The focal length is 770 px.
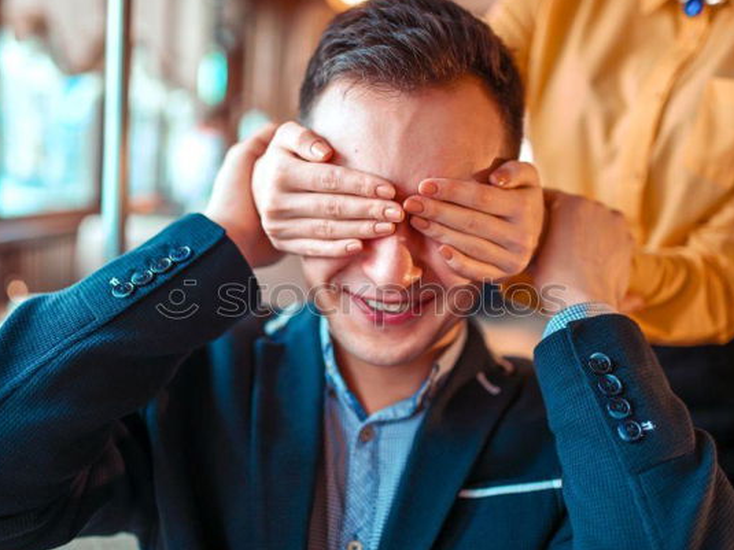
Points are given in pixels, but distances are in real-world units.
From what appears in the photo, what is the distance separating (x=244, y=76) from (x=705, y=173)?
865 centimetres

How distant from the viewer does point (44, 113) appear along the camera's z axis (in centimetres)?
531

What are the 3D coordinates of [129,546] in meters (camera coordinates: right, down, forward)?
(-0.36, 0.42, 1.16)

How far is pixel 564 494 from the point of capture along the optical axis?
0.93 m

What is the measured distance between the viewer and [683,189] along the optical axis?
1371 mm

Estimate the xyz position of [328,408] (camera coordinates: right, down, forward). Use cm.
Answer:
(-6, 20, 113)

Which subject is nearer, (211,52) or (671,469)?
(671,469)

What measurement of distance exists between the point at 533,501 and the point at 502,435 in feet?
0.32

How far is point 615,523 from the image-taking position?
848 mm

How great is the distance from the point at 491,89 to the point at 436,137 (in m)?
0.15

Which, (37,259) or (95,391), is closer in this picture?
(95,391)

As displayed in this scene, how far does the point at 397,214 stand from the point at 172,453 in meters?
0.47

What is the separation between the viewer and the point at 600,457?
34.1 inches

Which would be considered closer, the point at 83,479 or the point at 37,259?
the point at 83,479

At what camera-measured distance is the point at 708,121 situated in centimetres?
136

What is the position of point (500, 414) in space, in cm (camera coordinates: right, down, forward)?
(19, 20, 109)

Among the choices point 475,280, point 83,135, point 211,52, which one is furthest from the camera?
point 211,52

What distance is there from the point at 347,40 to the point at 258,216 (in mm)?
272

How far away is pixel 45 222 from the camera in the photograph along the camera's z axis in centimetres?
524

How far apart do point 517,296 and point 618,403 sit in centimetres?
38

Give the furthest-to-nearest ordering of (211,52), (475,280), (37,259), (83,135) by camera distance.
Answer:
(211,52), (83,135), (37,259), (475,280)

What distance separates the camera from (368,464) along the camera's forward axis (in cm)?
108

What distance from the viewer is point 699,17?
1.38 metres
